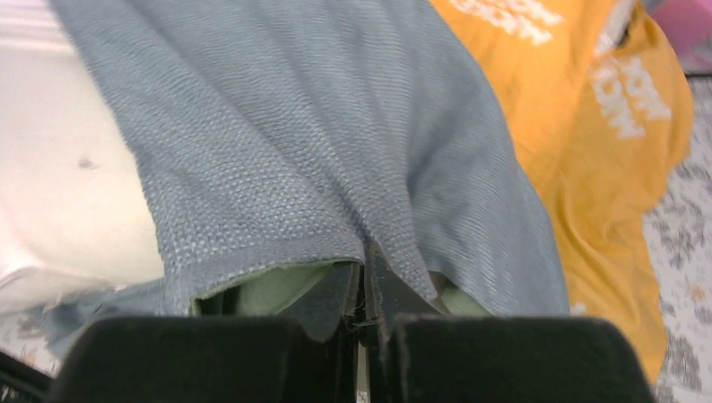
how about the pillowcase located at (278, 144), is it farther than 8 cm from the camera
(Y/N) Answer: Y
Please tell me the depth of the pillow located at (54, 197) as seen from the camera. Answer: about 20.0 cm
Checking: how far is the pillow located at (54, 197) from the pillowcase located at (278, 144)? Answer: about 13.0 cm
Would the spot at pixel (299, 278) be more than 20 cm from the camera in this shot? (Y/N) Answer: N
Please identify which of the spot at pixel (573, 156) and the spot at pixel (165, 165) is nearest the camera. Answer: the spot at pixel (165, 165)
